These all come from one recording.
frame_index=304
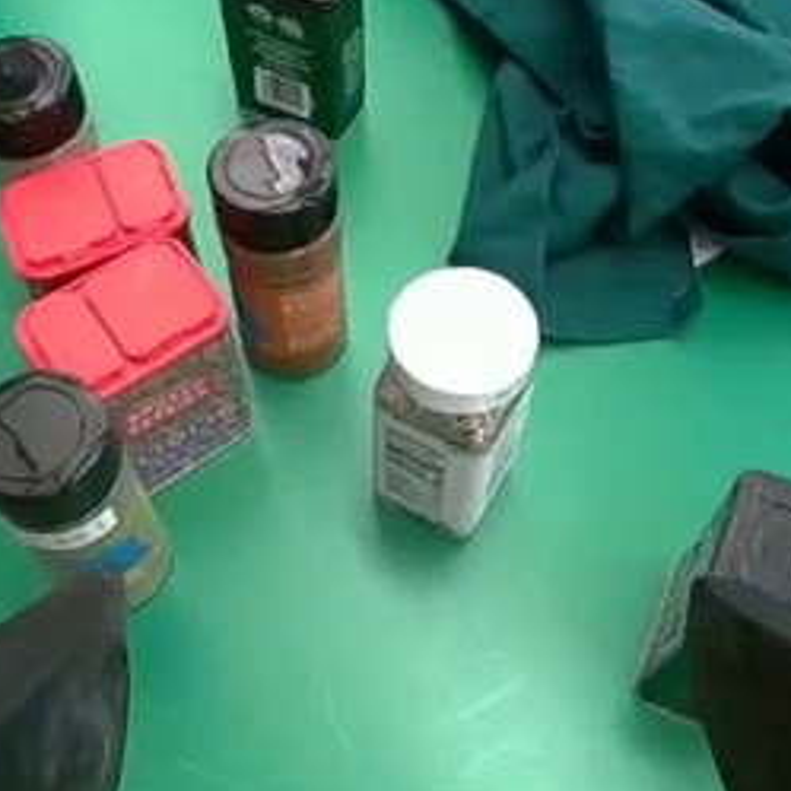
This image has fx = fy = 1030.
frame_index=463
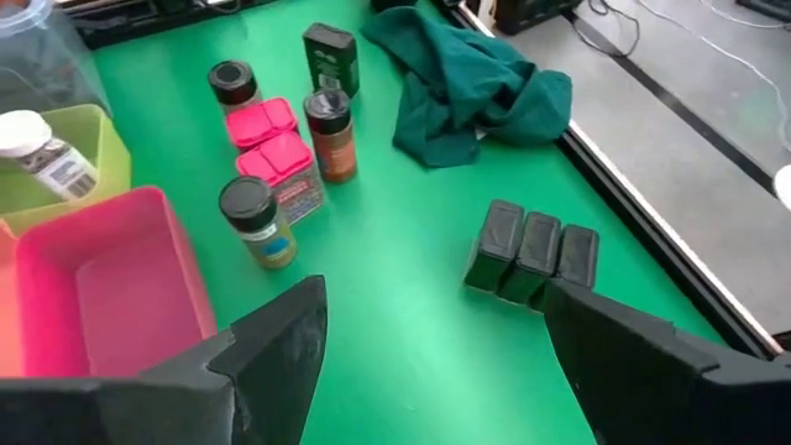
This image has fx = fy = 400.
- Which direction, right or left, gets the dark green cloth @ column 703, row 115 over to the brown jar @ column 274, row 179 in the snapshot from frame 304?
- Left
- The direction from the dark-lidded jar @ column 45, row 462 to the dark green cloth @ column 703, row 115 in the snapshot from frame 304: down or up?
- Up
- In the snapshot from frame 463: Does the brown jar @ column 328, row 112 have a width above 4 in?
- No
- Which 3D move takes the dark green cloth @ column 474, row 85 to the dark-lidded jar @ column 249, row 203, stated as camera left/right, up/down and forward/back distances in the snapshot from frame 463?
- Left: 8.2 in, down: 5.6 in, back: 5.2 in
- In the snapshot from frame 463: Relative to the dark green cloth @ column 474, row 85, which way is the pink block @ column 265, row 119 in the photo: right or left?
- Left
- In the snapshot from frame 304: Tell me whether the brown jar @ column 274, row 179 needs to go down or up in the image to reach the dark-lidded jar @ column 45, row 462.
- Down
